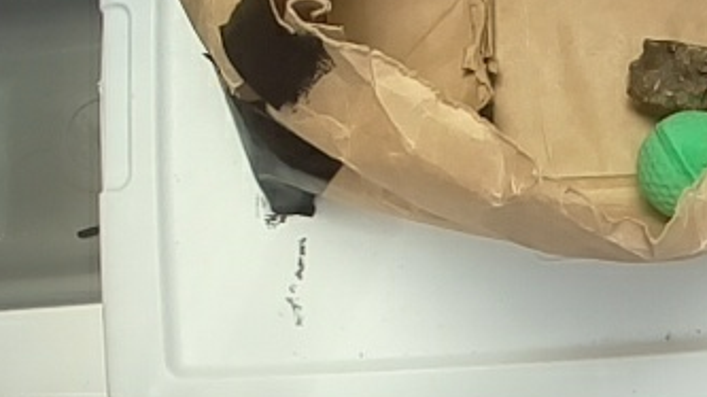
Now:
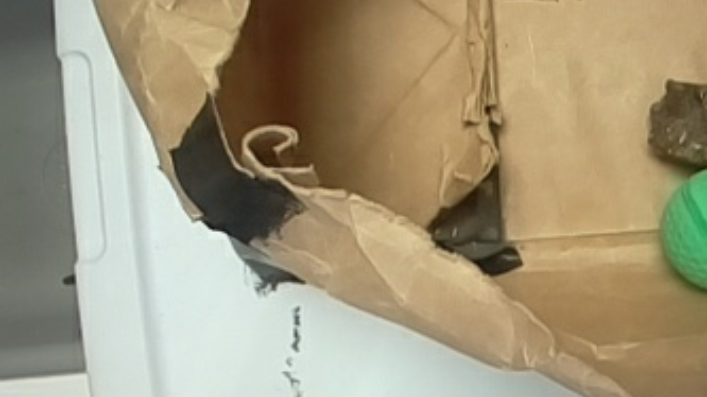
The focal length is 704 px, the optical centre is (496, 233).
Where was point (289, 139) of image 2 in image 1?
[324, 7]
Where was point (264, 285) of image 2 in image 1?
[274, 217]
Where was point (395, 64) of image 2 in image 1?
[405, 23]
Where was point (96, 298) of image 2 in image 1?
[117, 224]
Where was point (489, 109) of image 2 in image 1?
[487, 60]
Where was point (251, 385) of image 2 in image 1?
[256, 309]
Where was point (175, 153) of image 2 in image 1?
[223, 29]
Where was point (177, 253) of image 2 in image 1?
[196, 186]
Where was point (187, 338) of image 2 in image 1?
[199, 264]
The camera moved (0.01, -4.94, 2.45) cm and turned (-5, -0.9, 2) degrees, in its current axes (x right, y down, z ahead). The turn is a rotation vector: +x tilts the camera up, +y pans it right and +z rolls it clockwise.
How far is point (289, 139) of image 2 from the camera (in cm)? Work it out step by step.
Same point in image 1: (324, 7)
Lens distortion: small
Without the rotation = (324, 7) rotated by (5, 0.9, -2) degrees = (321, -56)
Parallax in y = -56 − 139 = -195 px
Pixels from centre = -56 − 233 = -289 px
Depth = (focal length × move down − pixels from centre × move ahead) / parallax = (704 × (-4.94) − (-289) × 2.45) / (-195) = (-3477.76 − (-708.05)) / (-195) = -2769.71 / (-195) = 14.2 cm
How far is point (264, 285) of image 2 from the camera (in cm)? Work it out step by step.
Same point in image 1: (274, 217)
Lens distortion: small
Without the rotation = (274, 217) rotated by (5, 0.9, -2) degrees = (283, 163)
Parallax in y = 163 − 285 = -122 px
Pixels from centre = 163 − 233 = -70 px
Depth = (focal length × move down − pixels from centre × move ahead) / parallax = (704 × (-4.94) − (-70) × 2.45) / (-122) = (-3477.76 − (-171.5)) / (-122) = -3306.26 / (-122) = 27.1 cm
